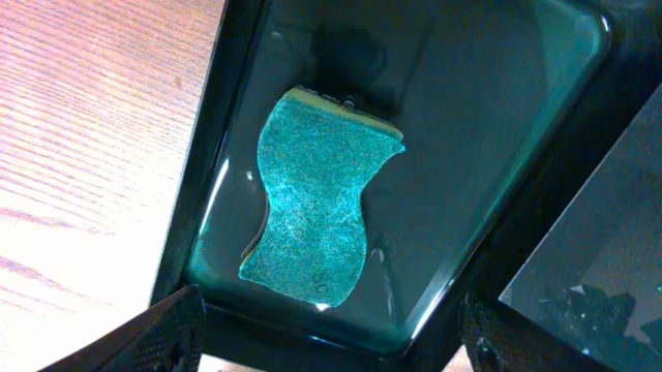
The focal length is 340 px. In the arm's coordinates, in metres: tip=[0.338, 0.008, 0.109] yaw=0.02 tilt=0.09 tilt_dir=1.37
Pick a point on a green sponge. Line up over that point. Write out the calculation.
Green sponge: at (327, 145)
Where the gripper would land: (329, 204)
Offset right in the picture ≈ -0.001 m
Offset up in the picture ≈ 0.029 m
Picture right, in the arm's axes = (cos(yaw), sin(yaw)) = (cos(0.02), sin(0.02)) = (1.000, 0.020)
Picture up, in the arm's axes = (-sin(yaw), cos(yaw)) = (-0.020, 1.000)
Move = offset right × picture right + offset up × picture up = -0.001 × (1.000, 0.020) + 0.029 × (-0.020, 1.000) = (-0.002, 0.029) m
Target = tip + move = (0.338, 0.008) + (-0.002, 0.029) = (0.336, 0.037) m
Distance to move = √((-0.002)² + 0.029²) = 0.029 m
Lined up before the move (within 0.02 m)? 0.029 ≥ 0.02, so no
